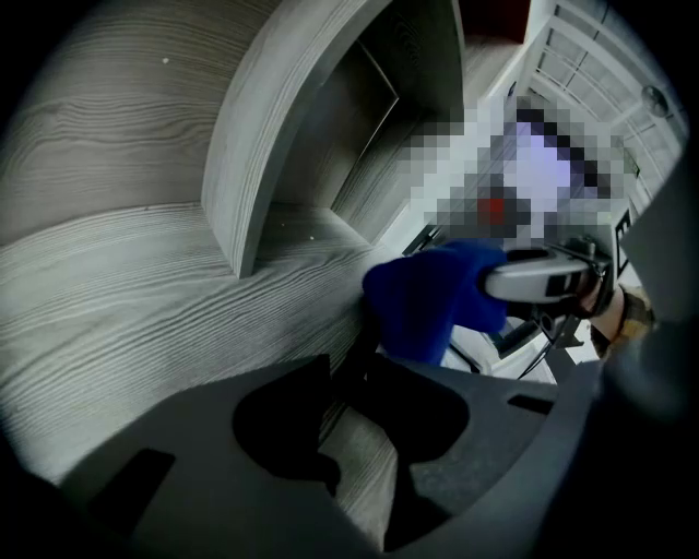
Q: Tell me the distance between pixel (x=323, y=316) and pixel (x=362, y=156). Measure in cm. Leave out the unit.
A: 31.0
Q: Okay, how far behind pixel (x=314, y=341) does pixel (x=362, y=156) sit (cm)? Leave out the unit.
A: 16.7
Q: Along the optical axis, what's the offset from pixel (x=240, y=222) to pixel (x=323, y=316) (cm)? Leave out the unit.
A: 4.4
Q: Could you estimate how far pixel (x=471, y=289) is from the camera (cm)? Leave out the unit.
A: 11.2
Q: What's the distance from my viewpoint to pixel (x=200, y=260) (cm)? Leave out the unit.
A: 10.2
